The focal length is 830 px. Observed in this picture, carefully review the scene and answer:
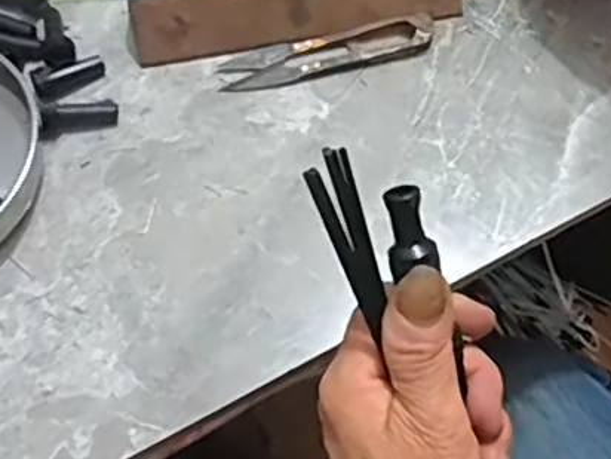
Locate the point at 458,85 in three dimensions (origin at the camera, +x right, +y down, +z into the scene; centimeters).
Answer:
(8.3, -7.8, 44.3)

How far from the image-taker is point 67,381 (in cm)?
37.1

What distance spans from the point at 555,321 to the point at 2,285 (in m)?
0.904

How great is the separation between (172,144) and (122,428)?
14.7 centimetres

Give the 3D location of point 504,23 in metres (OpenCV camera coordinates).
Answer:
(0.113, -0.117, 0.465)

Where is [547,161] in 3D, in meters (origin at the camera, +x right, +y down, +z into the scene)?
(0.125, -0.035, 0.421)

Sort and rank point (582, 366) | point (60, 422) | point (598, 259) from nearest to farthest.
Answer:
point (60, 422), point (582, 366), point (598, 259)

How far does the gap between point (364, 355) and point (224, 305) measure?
4.18 inches

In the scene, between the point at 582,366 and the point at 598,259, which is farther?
the point at 598,259

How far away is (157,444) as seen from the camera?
358 millimetres

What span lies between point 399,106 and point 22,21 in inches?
8.50

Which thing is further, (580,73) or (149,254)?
(580,73)

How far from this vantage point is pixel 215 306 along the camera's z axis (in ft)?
1.269

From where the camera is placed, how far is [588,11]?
0.469 metres

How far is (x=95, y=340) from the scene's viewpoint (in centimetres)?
38.0

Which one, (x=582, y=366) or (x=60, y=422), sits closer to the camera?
(x=60, y=422)

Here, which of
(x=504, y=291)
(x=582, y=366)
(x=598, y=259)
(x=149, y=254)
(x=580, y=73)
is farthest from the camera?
(x=504, y=291)

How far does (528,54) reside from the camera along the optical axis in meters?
0.452

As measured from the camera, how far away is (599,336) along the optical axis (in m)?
1.144

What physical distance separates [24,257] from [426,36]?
240mm

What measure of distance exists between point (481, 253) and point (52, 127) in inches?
8.96

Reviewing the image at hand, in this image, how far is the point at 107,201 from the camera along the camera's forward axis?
41.6cm

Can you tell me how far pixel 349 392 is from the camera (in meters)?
0.294
